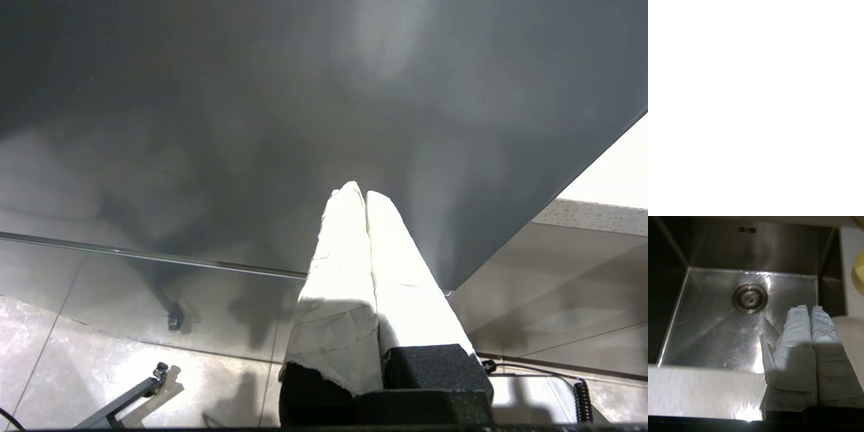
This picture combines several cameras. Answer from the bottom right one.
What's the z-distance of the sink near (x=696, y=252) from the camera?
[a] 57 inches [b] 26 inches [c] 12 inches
b
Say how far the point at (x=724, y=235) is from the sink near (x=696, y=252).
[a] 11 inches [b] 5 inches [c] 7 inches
b
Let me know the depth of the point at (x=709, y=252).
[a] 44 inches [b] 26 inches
b
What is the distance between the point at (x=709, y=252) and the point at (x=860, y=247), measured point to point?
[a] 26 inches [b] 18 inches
b
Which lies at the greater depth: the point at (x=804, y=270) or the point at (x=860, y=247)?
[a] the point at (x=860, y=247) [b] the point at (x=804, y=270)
b
